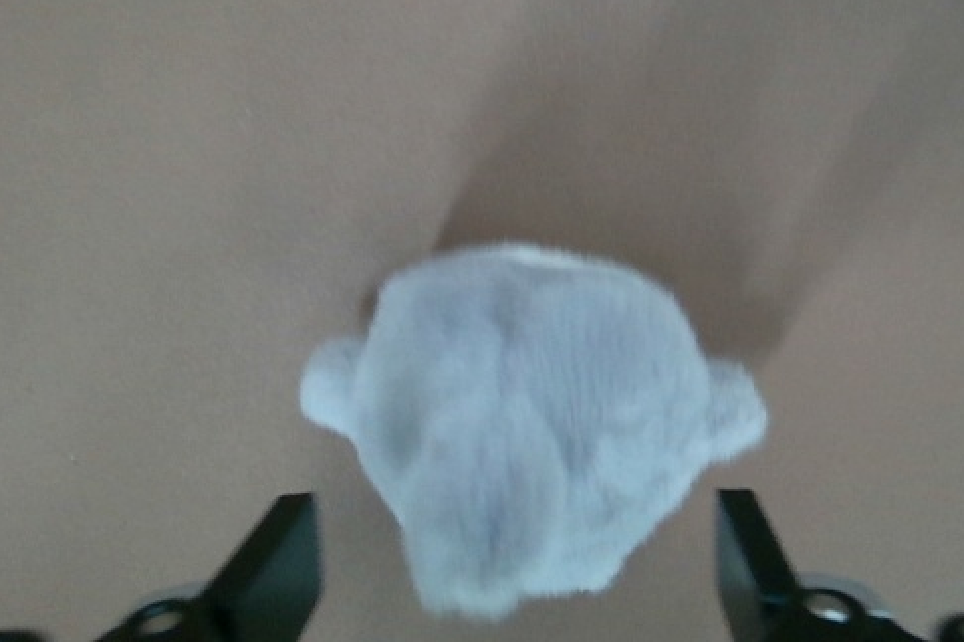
Measured across, the plush at (530,403) comes to 7.5 centimeters.
From where the picture was taken, the plush at (530,403) is about 15.8 centimeters away.
